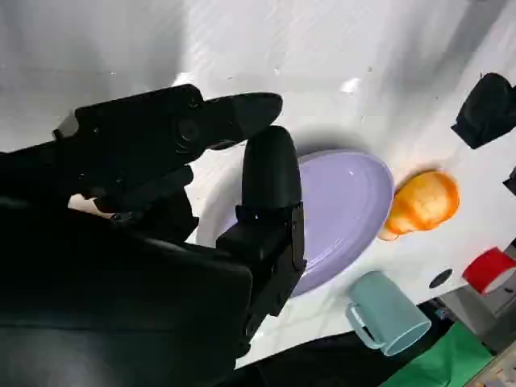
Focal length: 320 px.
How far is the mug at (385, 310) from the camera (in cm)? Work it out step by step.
True span ≈ 8.9 cm
Endpoints: (359, 337), (404, 293)
Apparent span = sqrt((404 - 359)^2 + (337 - 293)^2) = 63 px
Distance from the camera = focal length * true span / apparent span = 320 * 8.9 / 63 = 45.2 cm
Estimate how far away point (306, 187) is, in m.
0.290
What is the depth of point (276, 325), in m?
0.448
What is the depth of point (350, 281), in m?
0.462
